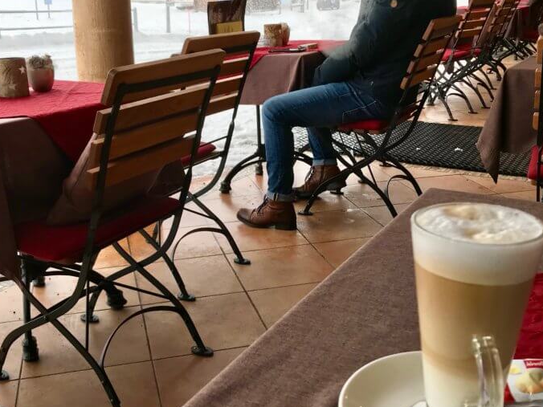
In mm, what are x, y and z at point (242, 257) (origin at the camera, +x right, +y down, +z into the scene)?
(-123, 229, 2790)

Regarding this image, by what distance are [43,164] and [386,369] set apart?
1.44 m

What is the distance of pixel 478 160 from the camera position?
4.31 meters

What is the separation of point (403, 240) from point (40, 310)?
126 centimetres

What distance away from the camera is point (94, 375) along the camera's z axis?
1955 millimetres

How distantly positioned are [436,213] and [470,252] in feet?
0.18

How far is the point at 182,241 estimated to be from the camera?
297 cm

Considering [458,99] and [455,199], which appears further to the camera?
[458,99]

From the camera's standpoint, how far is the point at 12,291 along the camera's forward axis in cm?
250

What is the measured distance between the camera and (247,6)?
137 inches

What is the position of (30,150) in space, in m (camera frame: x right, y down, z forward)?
(-0.64, -0.14, 1.70)

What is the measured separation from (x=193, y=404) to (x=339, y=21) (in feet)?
24.4

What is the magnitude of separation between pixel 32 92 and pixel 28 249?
68 centimetres

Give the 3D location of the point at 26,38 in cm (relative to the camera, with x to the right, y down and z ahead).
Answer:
(-216, -145, 563)

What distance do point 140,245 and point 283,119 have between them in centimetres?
87

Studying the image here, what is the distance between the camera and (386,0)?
2.90 meters

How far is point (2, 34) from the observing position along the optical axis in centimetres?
333

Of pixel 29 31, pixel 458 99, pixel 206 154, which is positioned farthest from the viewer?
pixel 458 99

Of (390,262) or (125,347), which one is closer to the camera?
(390,262)

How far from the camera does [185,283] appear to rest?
8.46 feet

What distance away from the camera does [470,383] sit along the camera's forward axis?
0.43 metres

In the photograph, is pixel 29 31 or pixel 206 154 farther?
pixel 29 31

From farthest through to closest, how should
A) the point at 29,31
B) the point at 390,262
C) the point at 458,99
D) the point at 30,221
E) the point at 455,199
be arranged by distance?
1. the point at 458,99
2. the point at 29,31
3. the point at 30,221
4. the point at 455,199
5. the point at 390,262
